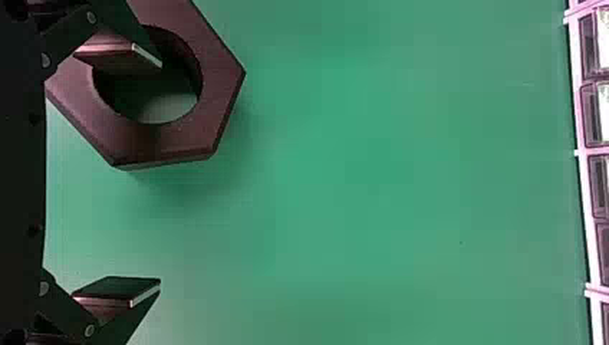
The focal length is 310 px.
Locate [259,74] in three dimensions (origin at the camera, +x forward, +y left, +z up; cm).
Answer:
(26.8, 4.0, 8.8)

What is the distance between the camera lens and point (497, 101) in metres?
0.34

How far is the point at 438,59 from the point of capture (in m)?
0.32

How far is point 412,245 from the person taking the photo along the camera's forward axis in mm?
297

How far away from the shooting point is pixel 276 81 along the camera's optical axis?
0.889ft

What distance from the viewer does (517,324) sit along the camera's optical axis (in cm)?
33.0

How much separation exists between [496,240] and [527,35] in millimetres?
240

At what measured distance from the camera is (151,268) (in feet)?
0.78

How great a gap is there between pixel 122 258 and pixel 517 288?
1.266 ft

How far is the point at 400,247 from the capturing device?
0.960 ft

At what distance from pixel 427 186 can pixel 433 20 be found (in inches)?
6.78

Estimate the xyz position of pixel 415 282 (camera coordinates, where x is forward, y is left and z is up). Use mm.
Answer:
(295, -105, -102)

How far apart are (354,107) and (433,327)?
0.23 m

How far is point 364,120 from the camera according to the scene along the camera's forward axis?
11.44 inches

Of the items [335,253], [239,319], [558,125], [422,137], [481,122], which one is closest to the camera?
[239,319]

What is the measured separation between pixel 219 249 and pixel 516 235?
312 millimetres

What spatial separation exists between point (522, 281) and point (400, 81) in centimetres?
25.4

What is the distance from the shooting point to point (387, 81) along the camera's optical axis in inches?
11.80

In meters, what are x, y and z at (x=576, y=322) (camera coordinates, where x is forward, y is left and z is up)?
(0.358, -0.316, -0.172)

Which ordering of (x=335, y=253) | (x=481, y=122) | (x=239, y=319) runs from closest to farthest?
(x=239, y=319) → (x=335, y=253) → (x=481, y=122)

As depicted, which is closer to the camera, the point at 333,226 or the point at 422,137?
the point at 333,226

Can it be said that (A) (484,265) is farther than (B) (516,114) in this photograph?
No

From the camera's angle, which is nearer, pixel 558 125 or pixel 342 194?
pixel 342 194
